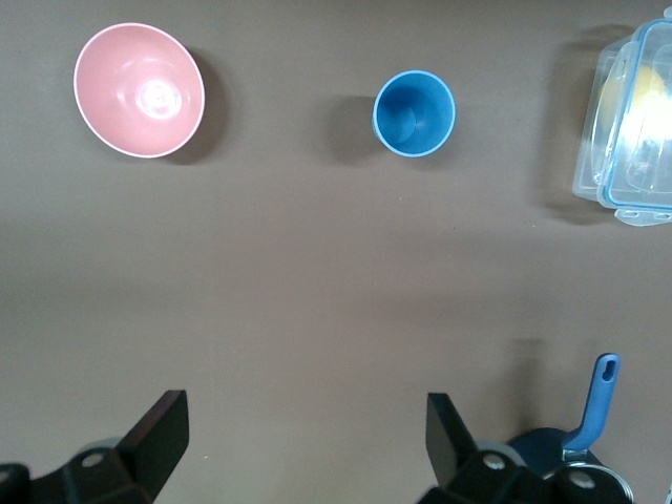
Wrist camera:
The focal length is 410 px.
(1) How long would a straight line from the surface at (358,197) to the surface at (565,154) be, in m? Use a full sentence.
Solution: The surface at (358,197) and the surface at (565,154) sit about 0.279 m from each other.
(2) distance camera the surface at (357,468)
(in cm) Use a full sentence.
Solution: The surface at (357,468) has a depth from the camera of 63.2 cm.
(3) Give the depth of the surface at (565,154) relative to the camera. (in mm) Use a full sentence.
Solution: The distance from the camera to the surface at (565,154) is 530 mm.
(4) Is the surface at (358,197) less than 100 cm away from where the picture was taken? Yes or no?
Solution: Yes
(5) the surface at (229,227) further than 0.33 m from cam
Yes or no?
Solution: Yes
